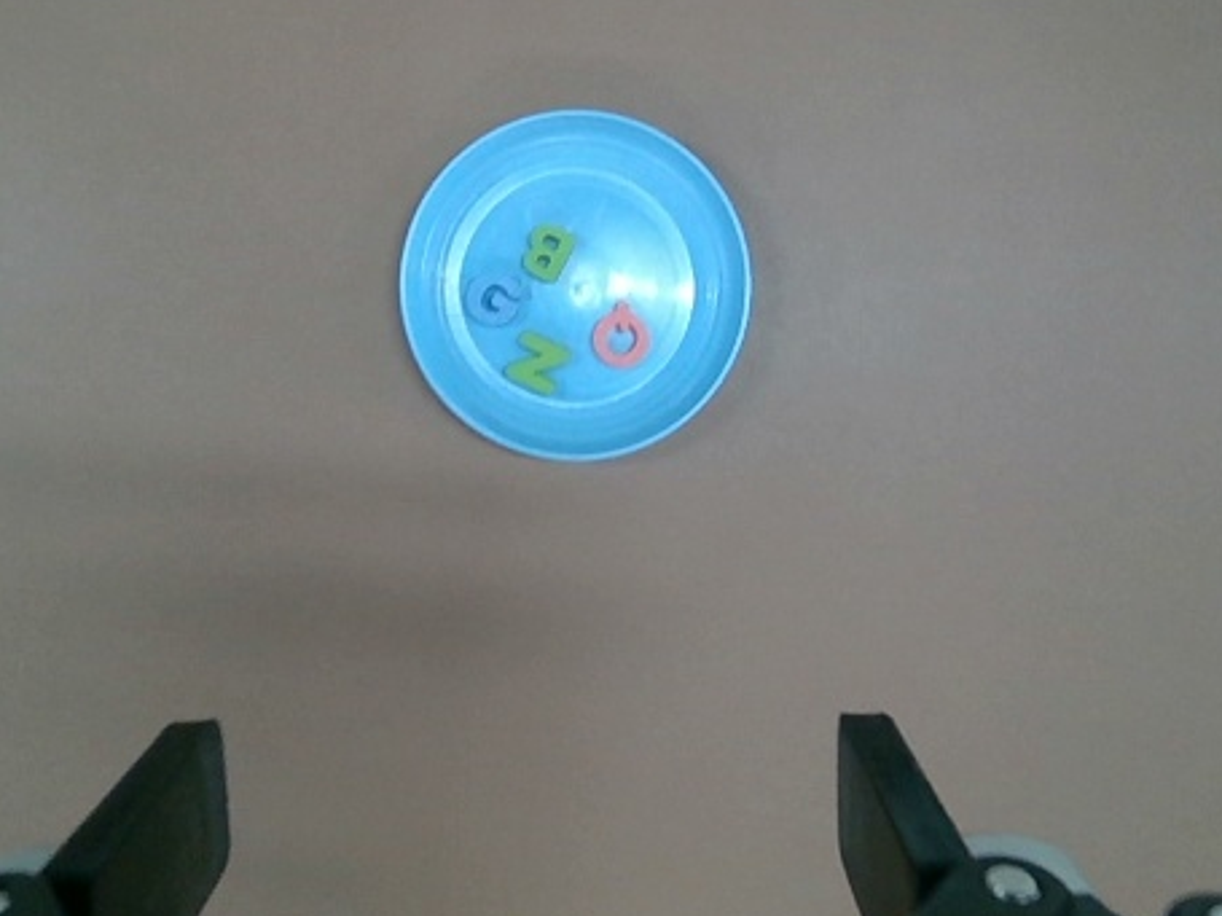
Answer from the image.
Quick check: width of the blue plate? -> 19.9 centimetres
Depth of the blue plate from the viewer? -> 60.5 centimetres
